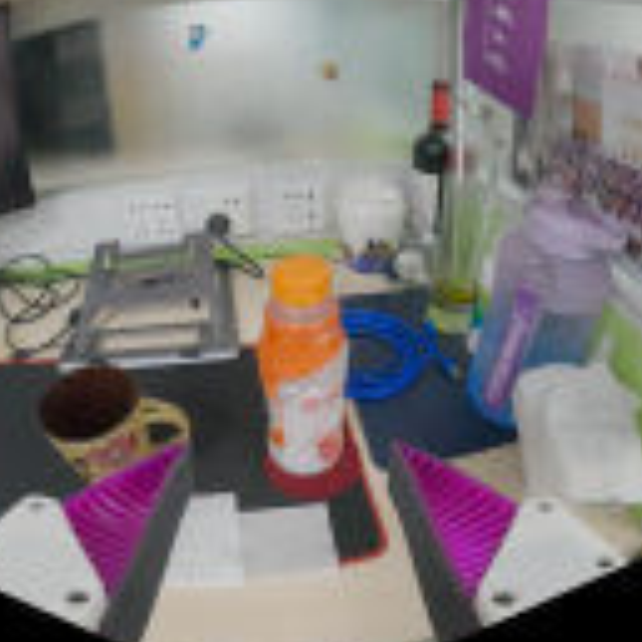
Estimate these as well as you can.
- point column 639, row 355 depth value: 28.4 centimeters
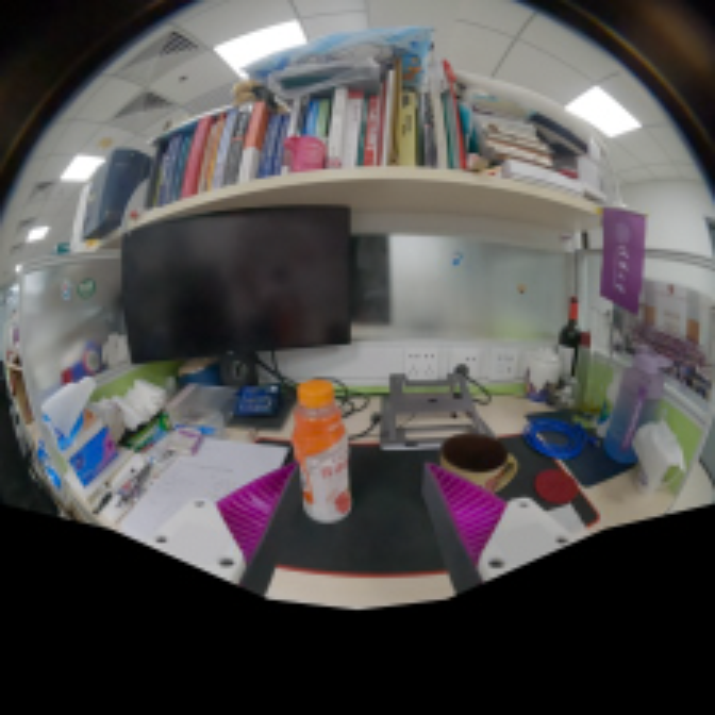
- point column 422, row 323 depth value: 69.1 centimeters
